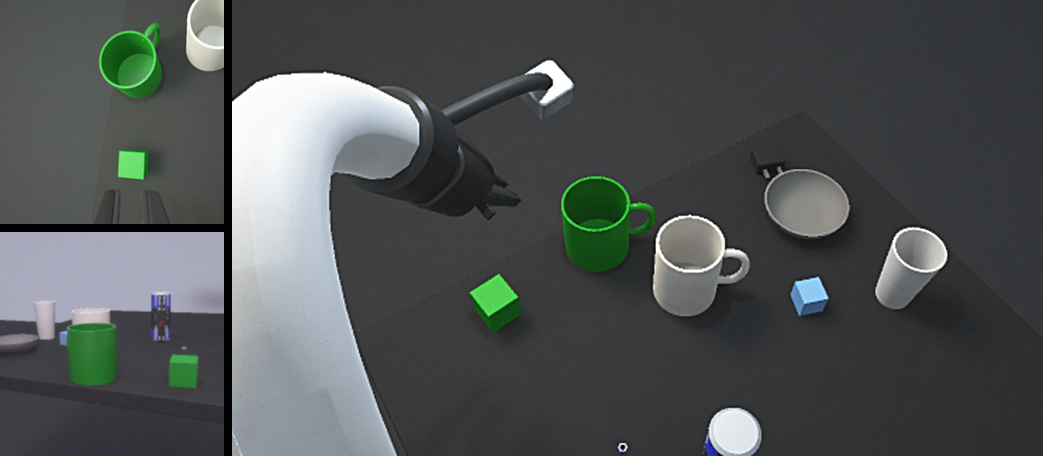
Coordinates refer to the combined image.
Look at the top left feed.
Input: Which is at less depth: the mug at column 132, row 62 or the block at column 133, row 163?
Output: The block.
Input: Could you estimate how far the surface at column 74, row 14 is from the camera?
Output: Approx. 1.357 m.
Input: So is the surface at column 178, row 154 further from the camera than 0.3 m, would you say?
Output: Yes.
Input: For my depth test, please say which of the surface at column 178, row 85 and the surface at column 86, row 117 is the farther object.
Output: The surface at column 86, row 117.
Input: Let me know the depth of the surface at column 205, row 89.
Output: Approx. 0.386 m.
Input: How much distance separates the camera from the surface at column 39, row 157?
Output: Approx. 1.346 m.
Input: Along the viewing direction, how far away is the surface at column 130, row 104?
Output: Approx. 0.427 m.
